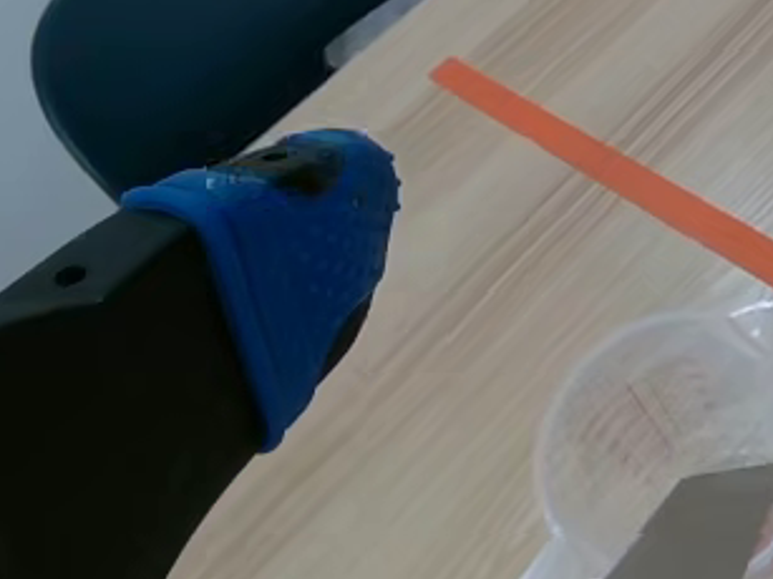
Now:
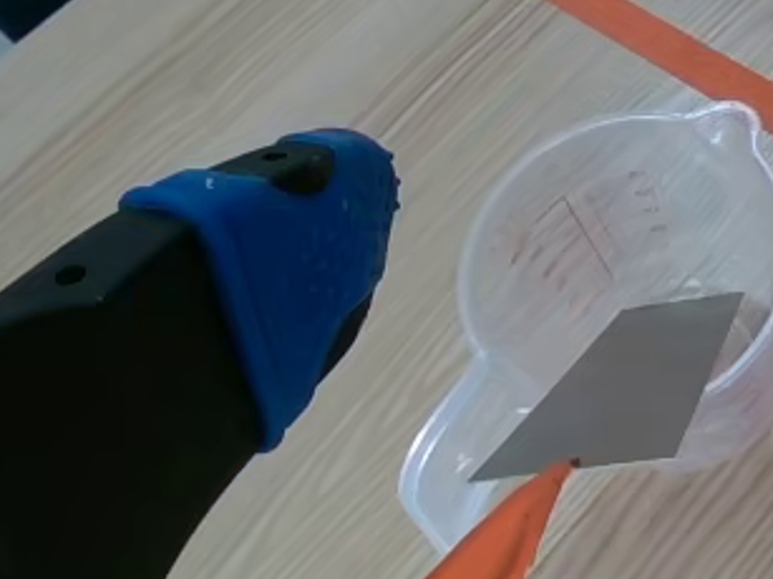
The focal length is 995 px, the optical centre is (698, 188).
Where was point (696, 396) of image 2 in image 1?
[744, 564]
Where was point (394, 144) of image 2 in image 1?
[475, 324]
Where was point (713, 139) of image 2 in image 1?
[752, 333]
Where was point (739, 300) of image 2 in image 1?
out of view
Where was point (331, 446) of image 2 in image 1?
out of view
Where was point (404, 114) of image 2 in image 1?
[484, 296]
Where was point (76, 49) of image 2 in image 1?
hidden
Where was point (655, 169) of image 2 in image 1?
[705, 358]
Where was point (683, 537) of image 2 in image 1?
out of view
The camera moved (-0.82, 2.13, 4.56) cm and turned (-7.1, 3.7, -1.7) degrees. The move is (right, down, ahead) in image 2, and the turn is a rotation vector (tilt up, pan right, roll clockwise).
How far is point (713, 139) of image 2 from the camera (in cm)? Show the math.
Same point in image 1: (752, 333)
Lens distortion: small
With the camera's turn undone = (752, 333) rotated by (7.1, -3.7, 1.7) degrees = (685, 209)
Parallax in y = 209 − 139 = 70 px
Pixels from centre = 209 − 188 = 21 px
Depth = (focal length × move down − pixels from centre × move ahead) ÷ parallax = (995 × 2.13 − 21 × 4.56) ÷ 70 = (2119.35 − 95.76) ÷ 70 = 2023.59 ÷ 70 = 28.9 cm
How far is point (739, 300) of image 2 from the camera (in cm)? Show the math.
Same point in image 1: out of view, so can't triangulate
Depth ≈ 32.8 cm
